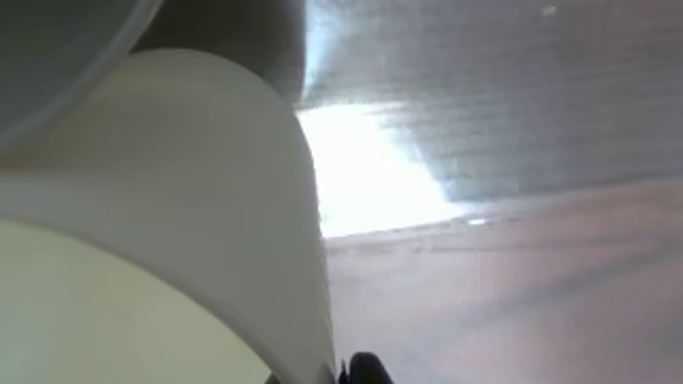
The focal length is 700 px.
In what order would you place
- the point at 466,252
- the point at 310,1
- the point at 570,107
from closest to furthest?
1. the point at 310,1
2. the point at 570,107
3. the point at 466,252

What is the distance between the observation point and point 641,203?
0.652ft

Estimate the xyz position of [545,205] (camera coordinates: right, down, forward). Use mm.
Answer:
(57, 4, 196)

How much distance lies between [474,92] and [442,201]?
0.03 m

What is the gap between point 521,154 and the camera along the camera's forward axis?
0.608 feet

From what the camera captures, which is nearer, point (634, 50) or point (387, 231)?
point (634, 50)

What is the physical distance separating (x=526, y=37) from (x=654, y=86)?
0.125 ft

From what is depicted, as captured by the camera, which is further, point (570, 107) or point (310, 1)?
point (570, 107)

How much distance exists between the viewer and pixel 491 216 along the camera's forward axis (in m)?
0.20

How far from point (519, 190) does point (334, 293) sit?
62 millimetres

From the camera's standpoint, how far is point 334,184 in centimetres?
18.5

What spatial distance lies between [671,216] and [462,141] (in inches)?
2.75

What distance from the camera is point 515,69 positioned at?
17.0 centimetres

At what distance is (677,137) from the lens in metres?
0.19

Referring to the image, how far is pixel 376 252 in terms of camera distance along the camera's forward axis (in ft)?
0.66

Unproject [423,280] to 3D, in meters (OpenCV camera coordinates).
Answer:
(0.024, 0.026, 0.209)

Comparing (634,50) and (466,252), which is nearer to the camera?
(634,50)

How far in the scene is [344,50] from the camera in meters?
0.16

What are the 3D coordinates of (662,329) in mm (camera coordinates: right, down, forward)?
(104, 44, 231)

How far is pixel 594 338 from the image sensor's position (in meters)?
0.23

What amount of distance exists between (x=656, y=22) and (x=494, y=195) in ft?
0.20

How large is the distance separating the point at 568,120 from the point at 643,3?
3.4 centimetres

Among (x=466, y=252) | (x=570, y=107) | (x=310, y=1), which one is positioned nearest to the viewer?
(x=310, y=1)
